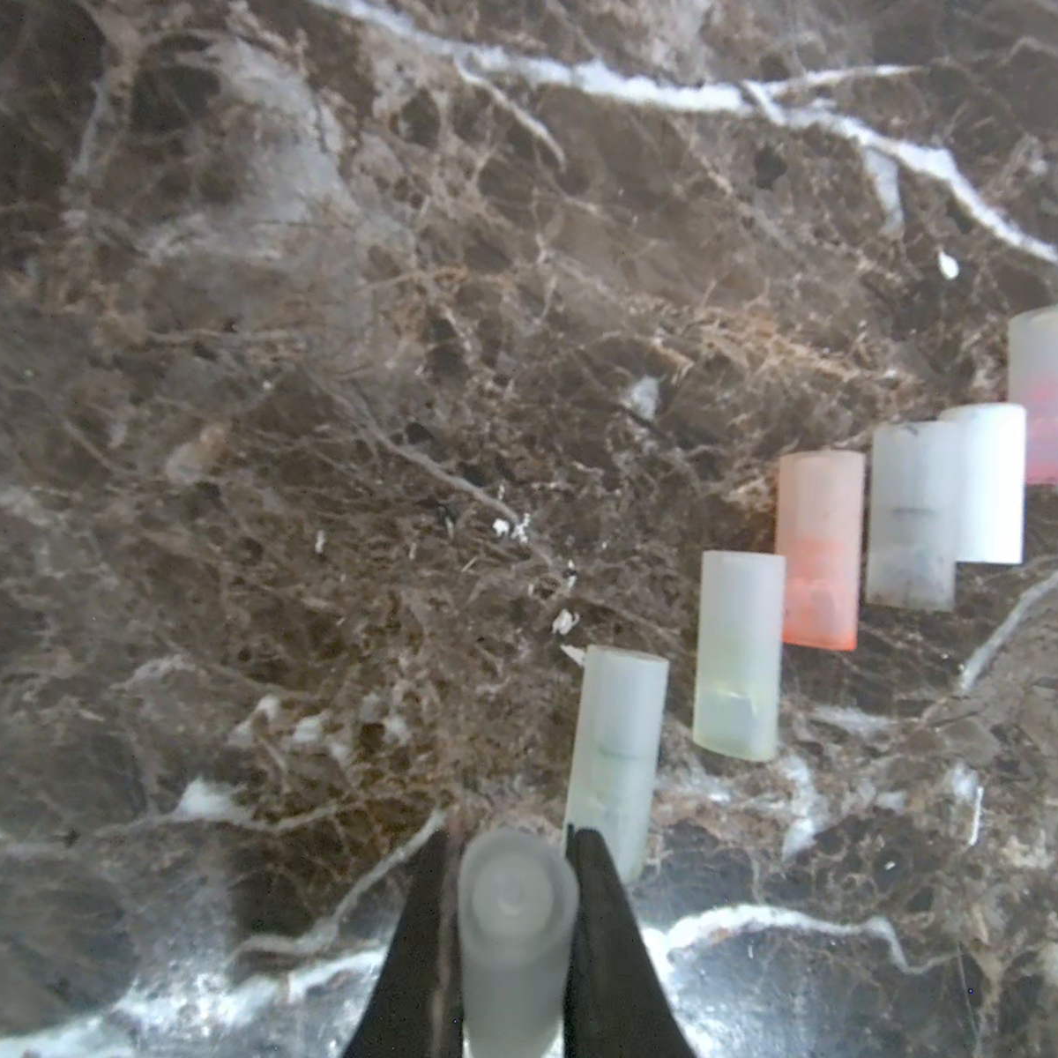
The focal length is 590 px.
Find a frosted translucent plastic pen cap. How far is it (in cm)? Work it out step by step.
Pixel: (740, 633)
Edges: (697, 653), (781, 657)
Apparent size = sqrt((781 - 697)^2 + (657 - 653)^2) = 84 px
True size: about 1.5 cm
Distance = focal length * true size / apparent size = 590 * 1.5 / 84 = 10.5 cm
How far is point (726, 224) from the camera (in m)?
0.124
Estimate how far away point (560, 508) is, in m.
0.115
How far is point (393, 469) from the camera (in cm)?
10.8
